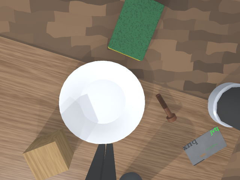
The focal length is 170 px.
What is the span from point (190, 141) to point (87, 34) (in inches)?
11.89

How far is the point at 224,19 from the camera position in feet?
1.082

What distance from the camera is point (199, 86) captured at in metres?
0.347

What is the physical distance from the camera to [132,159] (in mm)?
355

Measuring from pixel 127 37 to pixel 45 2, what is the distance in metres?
0.154

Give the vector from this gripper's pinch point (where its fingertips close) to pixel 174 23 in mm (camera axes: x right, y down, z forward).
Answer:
(113, -168, 192)

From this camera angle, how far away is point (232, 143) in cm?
37.2

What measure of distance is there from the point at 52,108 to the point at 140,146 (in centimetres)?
19.1

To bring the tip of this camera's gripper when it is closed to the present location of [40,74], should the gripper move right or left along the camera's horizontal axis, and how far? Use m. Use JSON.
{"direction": "left", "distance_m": 0.134}

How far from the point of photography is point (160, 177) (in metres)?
0.368

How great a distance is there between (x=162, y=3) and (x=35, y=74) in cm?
26.7

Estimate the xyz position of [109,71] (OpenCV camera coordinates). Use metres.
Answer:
(-0.019, -0.033, 0.309)

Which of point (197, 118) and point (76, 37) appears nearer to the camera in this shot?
point (76, 37)

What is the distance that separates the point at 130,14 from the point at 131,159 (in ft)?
0.920

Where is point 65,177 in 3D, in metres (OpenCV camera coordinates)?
(-0.112, 0.179, 0.346)

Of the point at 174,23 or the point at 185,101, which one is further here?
the point at 185,101

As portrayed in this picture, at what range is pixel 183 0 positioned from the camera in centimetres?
31.6

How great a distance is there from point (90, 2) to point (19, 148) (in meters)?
0.304

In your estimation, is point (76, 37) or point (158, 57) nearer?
point (76, 37)

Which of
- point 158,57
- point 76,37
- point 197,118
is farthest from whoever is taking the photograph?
point 197,118

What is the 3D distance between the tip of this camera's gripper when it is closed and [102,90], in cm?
19.7

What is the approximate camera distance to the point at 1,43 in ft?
0.968

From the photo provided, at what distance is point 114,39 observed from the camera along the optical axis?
0.957 ft

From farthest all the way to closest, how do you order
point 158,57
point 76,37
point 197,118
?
point 197,118
point 158,57
point 76,37

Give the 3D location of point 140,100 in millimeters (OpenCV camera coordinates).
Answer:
(38, 21, 318)

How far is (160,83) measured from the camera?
33.7 cm
